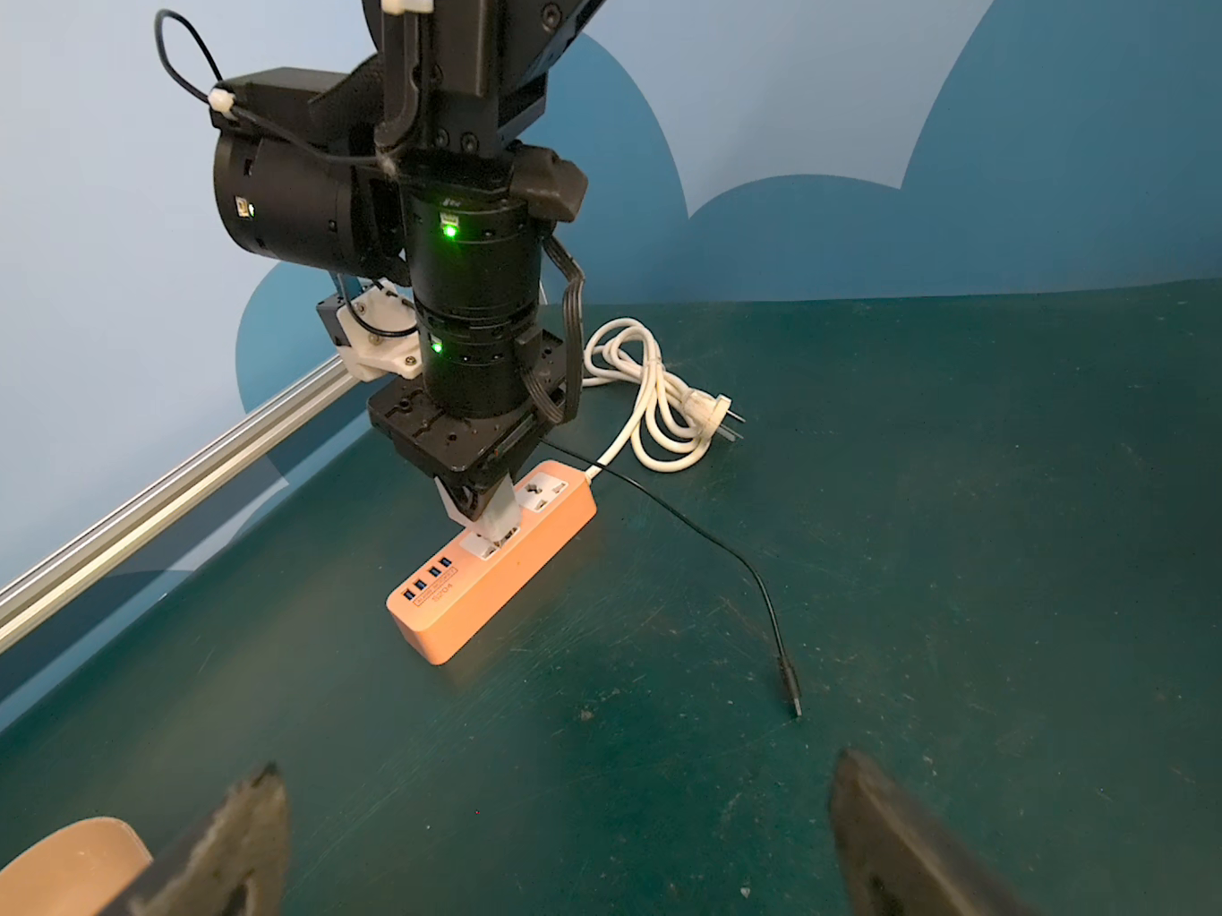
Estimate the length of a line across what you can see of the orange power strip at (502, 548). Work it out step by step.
True size ≈ 14.8 cm
Endpoints: (405, 638), (584, 475)
Apparent size = sqrt((584 - 405)^2 + (638 - 475)^2) = 242 px
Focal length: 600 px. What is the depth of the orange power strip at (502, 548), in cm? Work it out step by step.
Depth = focal length * true size / apparent size = 600 * 14.8 / 242 = 36.7 cm
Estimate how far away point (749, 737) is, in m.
0.278
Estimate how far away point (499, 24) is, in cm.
16.7
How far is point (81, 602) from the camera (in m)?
0.491
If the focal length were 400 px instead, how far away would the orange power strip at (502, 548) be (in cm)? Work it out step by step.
Depth = focal length * true size / apparent size = 400 * 14.8 / 242 = 24.5 cm
